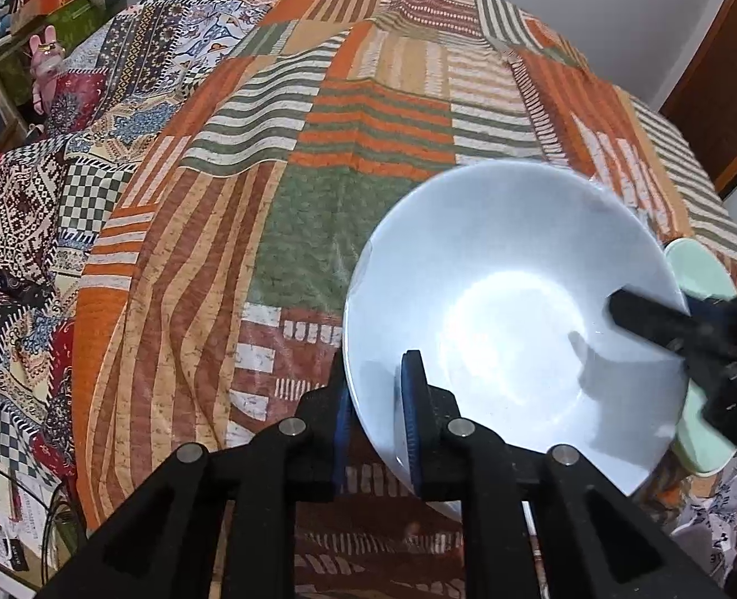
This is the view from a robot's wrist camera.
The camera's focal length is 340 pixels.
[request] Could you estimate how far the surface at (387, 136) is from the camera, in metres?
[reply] Maybe 0.23 metres.
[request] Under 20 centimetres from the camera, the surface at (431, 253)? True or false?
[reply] true
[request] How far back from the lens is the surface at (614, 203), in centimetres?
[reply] Close to 12 centimetres.
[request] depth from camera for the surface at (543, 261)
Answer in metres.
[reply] Roughly 0.15 metres from the viewpoint.
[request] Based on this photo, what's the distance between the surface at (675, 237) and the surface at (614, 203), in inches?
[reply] Somewhere around 7 inches.
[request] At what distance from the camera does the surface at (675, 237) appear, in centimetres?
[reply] About 21 centimetres.
